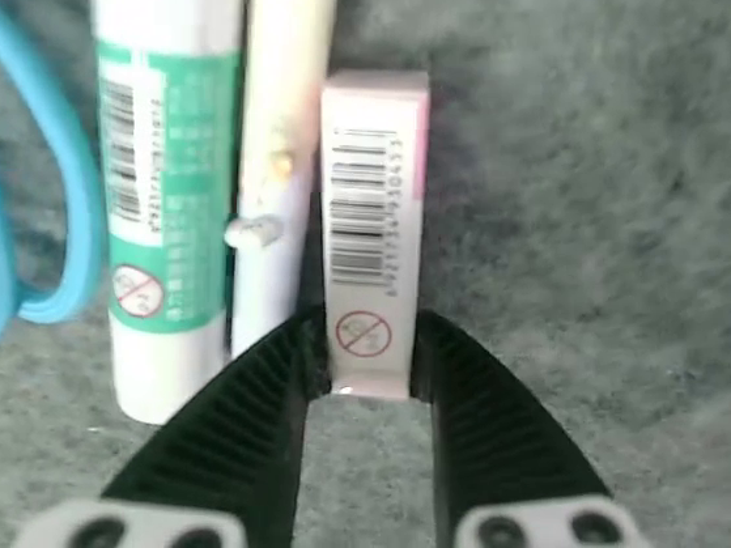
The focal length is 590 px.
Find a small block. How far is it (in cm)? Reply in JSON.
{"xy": [375, 208], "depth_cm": 9.3}
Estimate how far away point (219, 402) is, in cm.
9.4
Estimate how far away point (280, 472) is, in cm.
8.6
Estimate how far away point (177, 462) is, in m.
0.08
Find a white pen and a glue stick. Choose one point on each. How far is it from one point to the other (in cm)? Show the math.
White pen: pixel (281, 117), depth ≈ 9.2 cm
Glue stick: pixel (165, 170), depth ≈ 9.0 cm
Offset across the image ≈ 1.9 cm
Depth offset = 9.2 − 9.0 = 0.2 cm
Total distance = √(offset across the image² + depth offset²) = √(1.9² + 0.2²) = 1.9 cm
